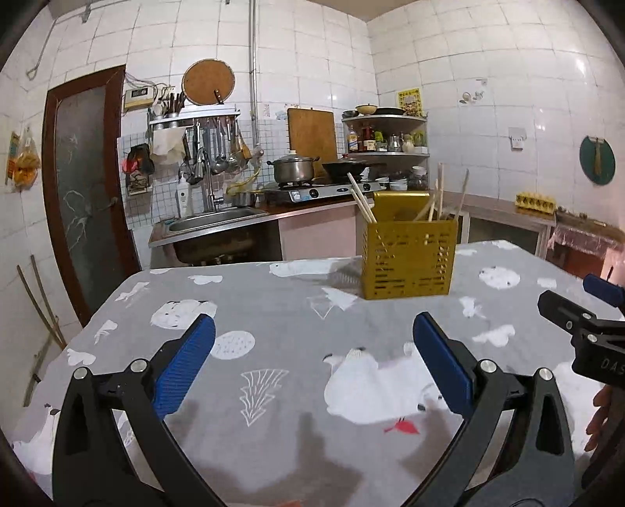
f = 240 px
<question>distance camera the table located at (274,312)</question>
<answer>Approximately 0.360 m.</answer>
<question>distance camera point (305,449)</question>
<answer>Approximately 0.151 m.</answer>
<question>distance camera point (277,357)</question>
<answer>Approximately 0.269 m.</answer>
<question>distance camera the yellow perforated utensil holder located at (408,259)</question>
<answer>Approximately 0.357 m.</answer>
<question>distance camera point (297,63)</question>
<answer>Approximately 1.534 m.</answer>
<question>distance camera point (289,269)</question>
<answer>Approximately 0.497 m.</answer>
